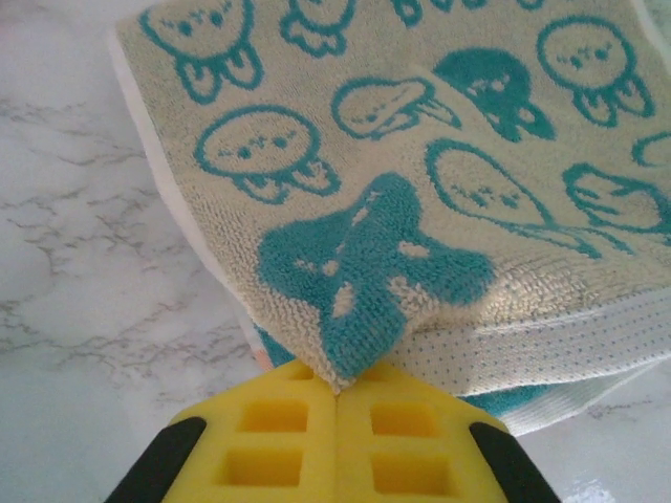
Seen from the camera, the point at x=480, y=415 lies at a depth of 67 millimetres.
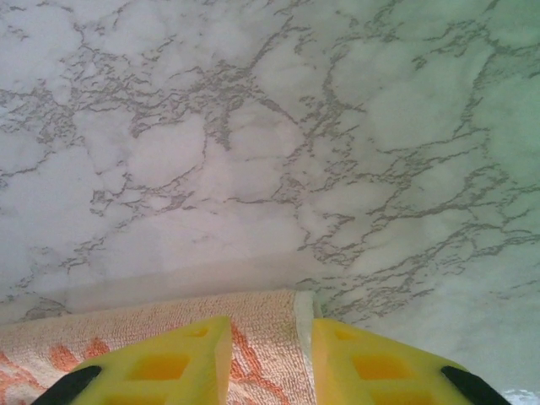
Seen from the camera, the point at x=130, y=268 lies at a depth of 148 millimetres.
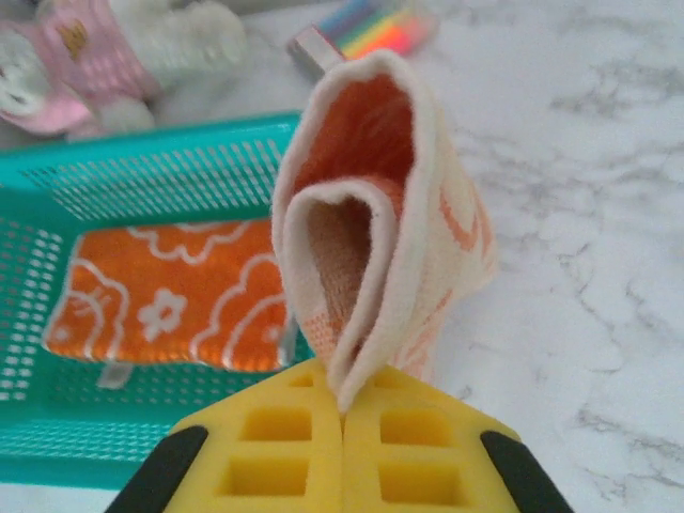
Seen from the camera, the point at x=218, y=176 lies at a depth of 371 millimetres.
